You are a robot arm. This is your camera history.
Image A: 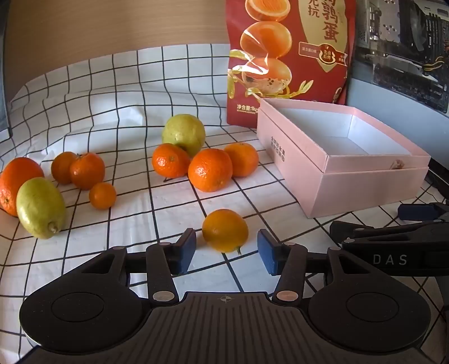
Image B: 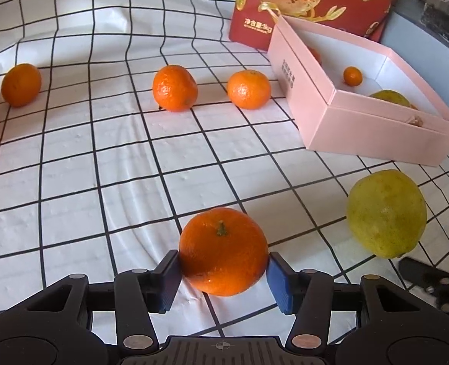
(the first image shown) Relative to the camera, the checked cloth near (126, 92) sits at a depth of 30.2 cm.
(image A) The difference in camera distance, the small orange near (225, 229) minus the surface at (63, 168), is -7.4 cm.
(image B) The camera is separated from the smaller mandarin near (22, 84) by 22.0 cm.
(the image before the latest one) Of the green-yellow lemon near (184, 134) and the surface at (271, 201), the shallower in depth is the surface at (271, 201).
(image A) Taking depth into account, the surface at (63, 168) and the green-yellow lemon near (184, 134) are 17.1 cm apart.
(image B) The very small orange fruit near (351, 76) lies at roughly 35.6 cm from the camera.
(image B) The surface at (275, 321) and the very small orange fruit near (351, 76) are 34.2 cm apart.
